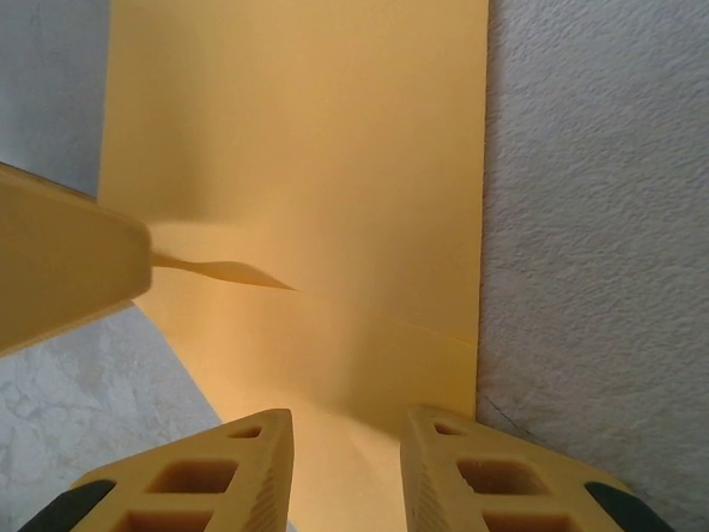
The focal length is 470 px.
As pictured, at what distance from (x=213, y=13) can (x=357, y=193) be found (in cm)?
5.3

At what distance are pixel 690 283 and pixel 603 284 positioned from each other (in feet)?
0.034

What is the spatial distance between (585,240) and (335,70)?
0.052m

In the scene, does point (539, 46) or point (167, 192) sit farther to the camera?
point (167, 192)

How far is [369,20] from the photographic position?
0.081m

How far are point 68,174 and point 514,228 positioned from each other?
14.7cm

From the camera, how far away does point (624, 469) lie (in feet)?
0.240

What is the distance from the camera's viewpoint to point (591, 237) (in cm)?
6.8

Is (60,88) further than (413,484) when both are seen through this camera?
Yes

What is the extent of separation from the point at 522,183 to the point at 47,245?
3.20 inches

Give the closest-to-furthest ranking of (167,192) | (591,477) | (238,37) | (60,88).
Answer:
1. (591,477)
2. (238,37)
3. (167,192)
4. (60,88)

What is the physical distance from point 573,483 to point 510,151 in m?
0.048

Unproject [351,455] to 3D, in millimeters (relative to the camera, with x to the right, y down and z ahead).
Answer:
(-1, 43, 107)

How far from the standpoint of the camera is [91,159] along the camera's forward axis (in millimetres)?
144

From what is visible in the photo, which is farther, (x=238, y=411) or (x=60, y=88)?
(x=60, y=88)

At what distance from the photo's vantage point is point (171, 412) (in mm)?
149

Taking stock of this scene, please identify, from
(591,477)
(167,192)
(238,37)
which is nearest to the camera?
(591,477)

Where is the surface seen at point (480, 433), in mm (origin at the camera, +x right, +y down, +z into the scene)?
(21, 28, 79)

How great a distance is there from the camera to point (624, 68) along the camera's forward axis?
0.202 ft

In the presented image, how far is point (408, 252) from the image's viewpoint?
3.40 inches

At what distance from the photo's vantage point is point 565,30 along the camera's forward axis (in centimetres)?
6.4

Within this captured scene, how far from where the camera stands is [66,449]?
8.36 inches

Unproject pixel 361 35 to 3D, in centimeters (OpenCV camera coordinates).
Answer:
(0.1, -4.1, 8.2)
